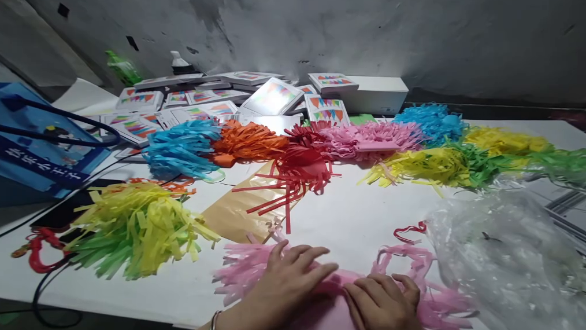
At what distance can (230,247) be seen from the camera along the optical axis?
343 millimetres

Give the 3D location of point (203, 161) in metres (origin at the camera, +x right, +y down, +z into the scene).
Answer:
(-0.241, -0.007, 0.539)

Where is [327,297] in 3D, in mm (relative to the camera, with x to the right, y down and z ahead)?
(50, 259, 239)

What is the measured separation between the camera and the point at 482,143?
1.790 ft

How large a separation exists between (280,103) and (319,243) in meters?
0.65

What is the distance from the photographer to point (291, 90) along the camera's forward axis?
0.75 metres

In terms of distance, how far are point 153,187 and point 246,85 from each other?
1.987 feet

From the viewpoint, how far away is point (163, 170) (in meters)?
0.52

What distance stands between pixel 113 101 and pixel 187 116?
0.48 metres

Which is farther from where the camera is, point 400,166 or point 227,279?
point 400,166

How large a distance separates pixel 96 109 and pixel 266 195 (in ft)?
3.04

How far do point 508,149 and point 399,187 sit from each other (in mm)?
406

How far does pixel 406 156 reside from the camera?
0.47 meters

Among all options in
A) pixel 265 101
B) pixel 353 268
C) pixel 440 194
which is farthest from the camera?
pixel 265 101

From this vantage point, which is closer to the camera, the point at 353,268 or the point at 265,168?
the point at 353,268

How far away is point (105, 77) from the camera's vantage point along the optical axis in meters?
1.21

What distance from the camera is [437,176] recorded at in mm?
453

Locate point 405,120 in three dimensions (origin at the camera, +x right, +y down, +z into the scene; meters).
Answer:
(0.406, -0.210, 0.640)

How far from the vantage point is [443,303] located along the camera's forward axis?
21.4cm

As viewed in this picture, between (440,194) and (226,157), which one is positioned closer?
(440,194)

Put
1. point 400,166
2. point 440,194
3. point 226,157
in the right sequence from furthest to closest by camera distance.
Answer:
point 226,157, point 400,166, point 440,194

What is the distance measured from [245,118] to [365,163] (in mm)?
451

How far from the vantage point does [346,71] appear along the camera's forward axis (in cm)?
89.4
